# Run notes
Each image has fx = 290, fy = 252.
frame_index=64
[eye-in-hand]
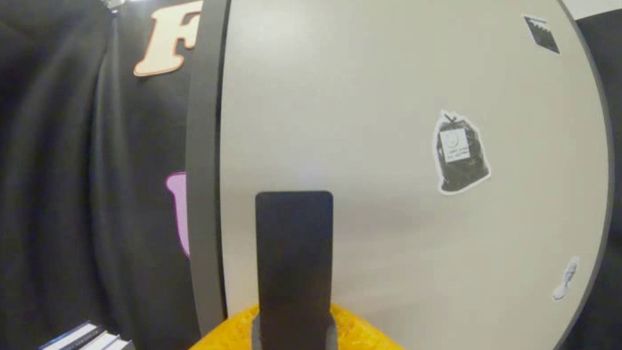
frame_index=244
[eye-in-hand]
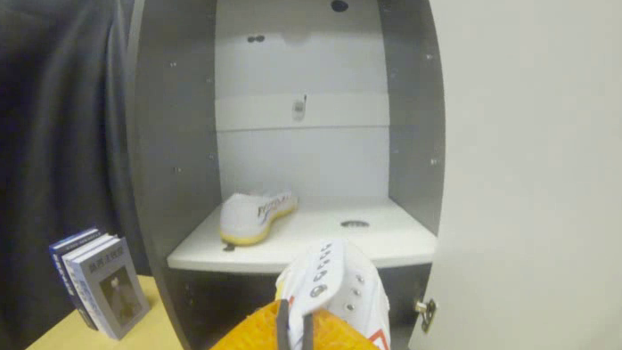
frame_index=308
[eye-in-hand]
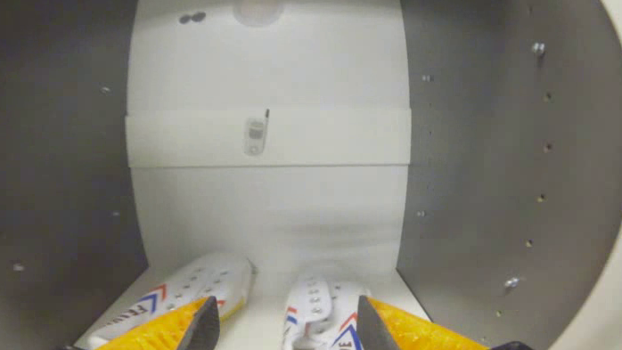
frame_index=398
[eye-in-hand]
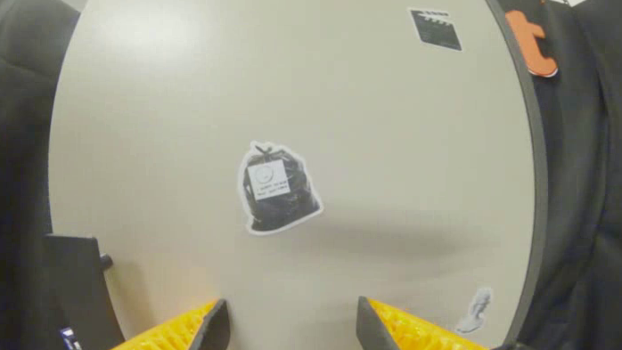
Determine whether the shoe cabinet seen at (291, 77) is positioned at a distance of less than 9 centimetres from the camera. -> No.
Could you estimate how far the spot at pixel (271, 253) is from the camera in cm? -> About 14.2 centimetres.
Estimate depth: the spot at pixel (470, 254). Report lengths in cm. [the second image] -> It's roughly 25.4 centimetres from the lens.
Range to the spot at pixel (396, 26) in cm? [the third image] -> It's 30.6 centimetres away.
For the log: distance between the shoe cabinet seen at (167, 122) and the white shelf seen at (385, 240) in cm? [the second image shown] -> I get 33.5 centimetres.
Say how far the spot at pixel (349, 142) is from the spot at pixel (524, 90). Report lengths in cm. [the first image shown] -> I get 14.5 centimetres.
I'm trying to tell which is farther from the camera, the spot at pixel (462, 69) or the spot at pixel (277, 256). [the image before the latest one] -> The spot at pixel (277, 256) is further away.
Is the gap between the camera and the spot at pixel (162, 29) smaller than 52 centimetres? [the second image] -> Yes.
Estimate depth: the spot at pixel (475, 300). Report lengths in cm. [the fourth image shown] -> Looks like 16.3 centimetres.
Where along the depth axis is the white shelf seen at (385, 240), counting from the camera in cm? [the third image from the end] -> Maybe 36.6 centimetres.
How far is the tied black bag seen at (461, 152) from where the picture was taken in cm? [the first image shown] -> About 15.5 centimetres from the camera.
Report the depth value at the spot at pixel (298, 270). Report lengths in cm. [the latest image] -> Its depth is about 14.4 centimetres.
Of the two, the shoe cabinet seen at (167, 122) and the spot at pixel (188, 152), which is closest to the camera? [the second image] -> Going with the shoe cabinet seen at (167, 122).
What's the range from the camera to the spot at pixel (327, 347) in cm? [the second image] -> About 9.4 centimetres.
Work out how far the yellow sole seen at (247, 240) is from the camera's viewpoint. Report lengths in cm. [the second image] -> The yellow sole seen at (247, 240) sits about 35.5 centimetres away.
